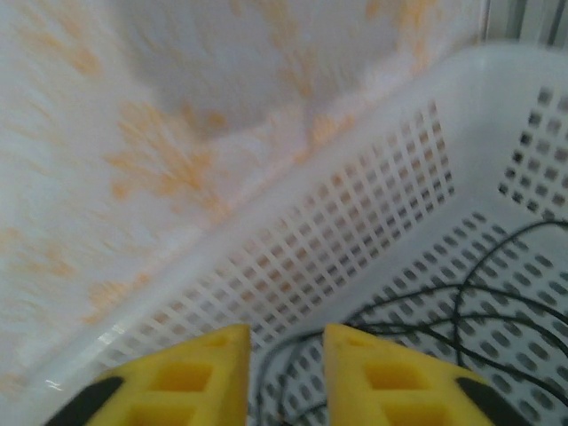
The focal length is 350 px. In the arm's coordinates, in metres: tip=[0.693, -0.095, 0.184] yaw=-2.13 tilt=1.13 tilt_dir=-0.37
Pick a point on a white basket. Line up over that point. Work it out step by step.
White basket: at (373, 213)
Spot straight below the gripper: (379, 408)
Offset right in the picture ≈ 0.019 m
Offset up in the picture ≈ 0.110 m
Picture right, in the arm's axes = (cos(yaw), sin(yaw)) = (cos(-2.13), sin(-2.13)) = (-0.531, -0.848)
Picture up, in the arm's axes = (-sin(yaw), cos(yaw)) = (0.848, -0.531)
Move = offset right · picture right + offset up · picture up = 0.019 · (-0.531, -0.848) + 0.110 · (0.848, -0.531) = (0.083, -0.075) m
New position = tip + move = (0.693, -0.095) + (0.083, -0.075) = (0.776, -0.170) m
Distance to move = √(0.083² + (-0.075)²) = 0.112 m
Lined up before the move (within 0.02 m)? 0.112 ≥ 0.02, so no
